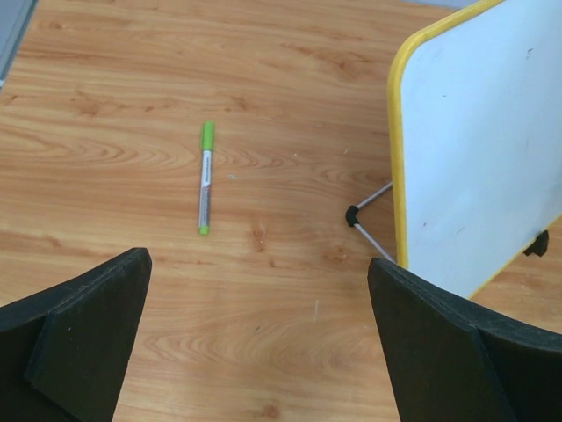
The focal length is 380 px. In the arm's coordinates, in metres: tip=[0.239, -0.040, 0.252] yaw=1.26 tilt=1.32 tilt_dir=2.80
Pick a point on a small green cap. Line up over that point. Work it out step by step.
Small green cap: at (207, 132)
Going straight down, the gripper lands at: (233, 341)
Error right in the image: about -0.044 m
Error up in the image: about 0.234 m
Image right, in the arm's axes = (cos(yaw), sin(yaw)) = (cos(1.26), sin(1.26)) = (0.306, 0.952)
Image up, in the arm's axes = (-sin(yaw), cos(yaw)) = (-0.952, 0.306)
Move = error right * image right + error up * image up = -0.044 * (0.306, 0.952) + 0.234 * (-0.952, 0.306) = (-0.236, 0.030) m
New position = tip + move = (0.239, -0.040) + (-0.236, 0.030) = (0.003, -0.010) m
Distance to move = sqrt((-0.236)^2 + 0.030^2) = 0.238 m
Already lined up (within 0.02 m)? 0.238 >= 0.02, so no
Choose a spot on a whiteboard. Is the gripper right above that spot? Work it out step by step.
Whiteboard: at (507, 83)
Going straight down, the gripper lands at: (233, 341)
Error right in the image: about 0.179 m
Error up in the image: about 0.155 m
Image right, in the arm's axes = (cos(yaw), sin(yaw)) = (cos(1.26), sin(1.26)) = (0.306, 0.952)
Image up, in the arm's axes = (-sin(yaw), cos(yaw)) = (-0.952, 0.306)
Move = error right * image right + error up * image up = 0.179 * (0.306, 0.952) + 0.155 * (-0.952, 0.306) = (-0.093, 0.218) m
New position = tip + move = (0.239, -0.040) + (-0.093, 0.218) = (0.146, 0.178) m
Distance to move = sqrt((-0.093)^2 + 0.218^2) = 0.237 m
Lined up (within 0.02 m)? 0.237 >= 0.02, so no
